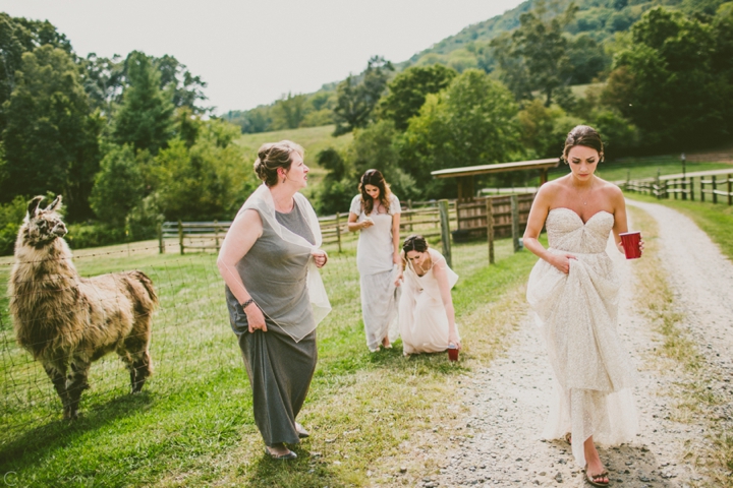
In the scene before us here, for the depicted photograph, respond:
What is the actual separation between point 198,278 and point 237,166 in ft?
98.9

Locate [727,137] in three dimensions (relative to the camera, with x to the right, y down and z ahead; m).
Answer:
(40.50, -11.94, 55.69)

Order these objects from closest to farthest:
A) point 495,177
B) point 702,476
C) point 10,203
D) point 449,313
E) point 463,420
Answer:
point 702,476
point 463,420
point 449,313
point 10,203
point 495,177

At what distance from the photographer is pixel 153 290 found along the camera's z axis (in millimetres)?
5941

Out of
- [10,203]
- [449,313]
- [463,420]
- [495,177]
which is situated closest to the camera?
[463,420]

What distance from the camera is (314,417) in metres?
4.37

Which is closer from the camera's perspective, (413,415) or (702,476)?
(702,476)

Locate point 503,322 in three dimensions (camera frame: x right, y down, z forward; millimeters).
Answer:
(1911, 1101, 6926)

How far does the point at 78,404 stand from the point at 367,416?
293cm

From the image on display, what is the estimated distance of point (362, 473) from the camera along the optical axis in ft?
11.2

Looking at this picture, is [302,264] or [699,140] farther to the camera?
[699,140]

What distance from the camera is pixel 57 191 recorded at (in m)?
44.3

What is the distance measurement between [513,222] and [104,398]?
12.3 m

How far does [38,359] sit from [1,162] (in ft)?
138

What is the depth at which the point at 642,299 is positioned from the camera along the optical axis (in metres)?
7.66

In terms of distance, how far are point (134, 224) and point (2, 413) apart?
36.6 meters

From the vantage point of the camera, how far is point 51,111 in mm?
43656

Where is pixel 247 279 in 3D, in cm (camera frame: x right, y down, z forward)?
(-83, 25, 349)

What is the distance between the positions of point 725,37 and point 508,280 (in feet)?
219

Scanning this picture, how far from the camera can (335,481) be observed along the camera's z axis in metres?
3.33

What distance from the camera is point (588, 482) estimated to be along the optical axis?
10.2 ft

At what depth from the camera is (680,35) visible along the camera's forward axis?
56312 millimetres

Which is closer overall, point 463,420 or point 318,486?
point 318,486
